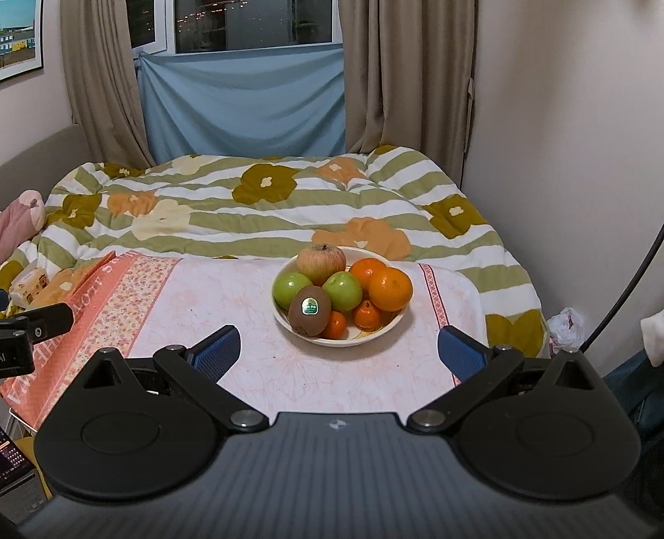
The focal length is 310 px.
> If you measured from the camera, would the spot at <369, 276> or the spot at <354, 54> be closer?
Looking at the spot at <369, 276> and the spot at <354, 54>, the camera sits closer to the spot at <369, 276>.
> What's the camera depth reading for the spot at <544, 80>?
The camera sees the spot at <544, 80> at a depth of 29.6 inches.
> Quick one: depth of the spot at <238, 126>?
From where the picture was taken, the spot at <238, 126> is about 59.5 inches away.
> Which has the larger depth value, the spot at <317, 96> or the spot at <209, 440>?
Of the pair the spot at <317, 96> and the spot at <209, 440>, the one farther out is the spot at <317, 96>.
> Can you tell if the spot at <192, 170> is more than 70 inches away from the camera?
No
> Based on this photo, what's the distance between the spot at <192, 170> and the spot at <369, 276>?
The estimated distance from the spot at <369, 276> to the spot at <192, 170> is 45.9 inches.
